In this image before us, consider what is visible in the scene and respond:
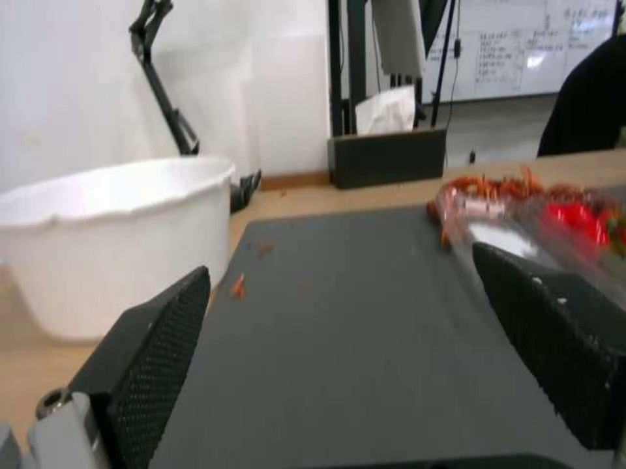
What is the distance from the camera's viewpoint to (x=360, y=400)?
0.199m

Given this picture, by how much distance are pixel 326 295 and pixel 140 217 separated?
0.553ft

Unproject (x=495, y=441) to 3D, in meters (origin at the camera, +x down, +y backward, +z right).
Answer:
(0.082, -0.168, 0.097)

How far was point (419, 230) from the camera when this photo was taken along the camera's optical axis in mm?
414

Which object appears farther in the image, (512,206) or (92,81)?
(92,81)

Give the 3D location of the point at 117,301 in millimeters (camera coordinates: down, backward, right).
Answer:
(42, -267, -165)

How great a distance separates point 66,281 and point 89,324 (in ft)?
0.115

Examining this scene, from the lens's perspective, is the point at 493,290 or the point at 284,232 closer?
the point at 493,290

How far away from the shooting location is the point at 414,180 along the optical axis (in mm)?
646

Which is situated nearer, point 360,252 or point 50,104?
point 360,252

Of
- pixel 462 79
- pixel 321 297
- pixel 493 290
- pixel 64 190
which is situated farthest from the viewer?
pixel 462 79

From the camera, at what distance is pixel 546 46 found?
2.479 meters

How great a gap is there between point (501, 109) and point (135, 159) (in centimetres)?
295.8

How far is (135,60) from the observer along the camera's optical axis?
2.161ft

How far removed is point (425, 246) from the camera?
1.223ft

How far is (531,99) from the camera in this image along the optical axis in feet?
8.936

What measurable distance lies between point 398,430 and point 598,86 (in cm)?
202.2

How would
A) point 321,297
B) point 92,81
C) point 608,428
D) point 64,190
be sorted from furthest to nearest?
point 92,81
point 64,190
point 321,297
point 608,428

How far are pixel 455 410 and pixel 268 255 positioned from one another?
0.260 m

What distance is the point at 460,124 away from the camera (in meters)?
2.755

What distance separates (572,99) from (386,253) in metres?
1.880

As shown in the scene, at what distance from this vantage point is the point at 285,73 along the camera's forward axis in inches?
25.31

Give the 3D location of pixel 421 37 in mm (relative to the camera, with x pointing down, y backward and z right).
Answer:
(-547, -1155, 398)
